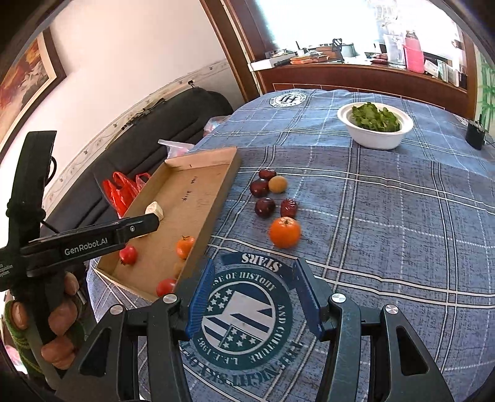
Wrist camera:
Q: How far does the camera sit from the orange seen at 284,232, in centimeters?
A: 20.3 cm, roughly.
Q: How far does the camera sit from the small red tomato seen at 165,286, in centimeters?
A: 19.7 cm, roughly.
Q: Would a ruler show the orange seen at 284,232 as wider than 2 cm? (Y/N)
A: Y
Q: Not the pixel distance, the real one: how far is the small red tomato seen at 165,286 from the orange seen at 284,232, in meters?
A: It comes to 0.152 m.
